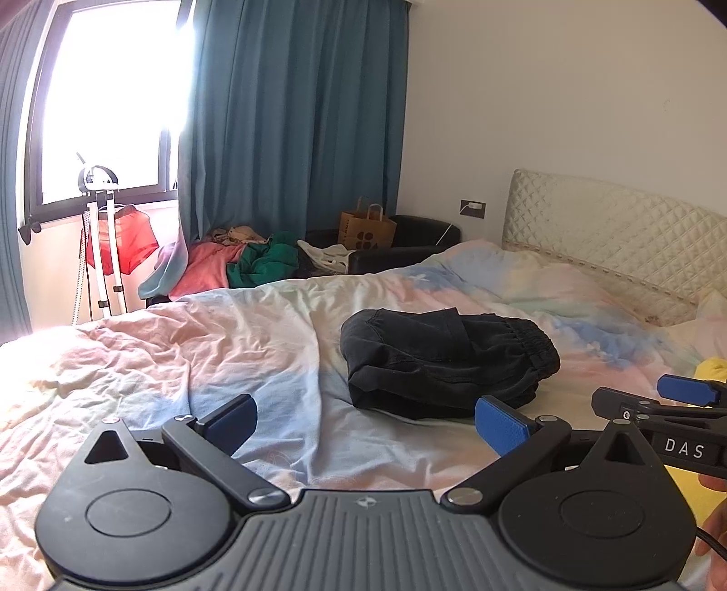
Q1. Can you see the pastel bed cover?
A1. Yes

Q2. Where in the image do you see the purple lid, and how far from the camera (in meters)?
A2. No purple lid in view

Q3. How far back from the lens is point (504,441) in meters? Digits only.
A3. 0.11

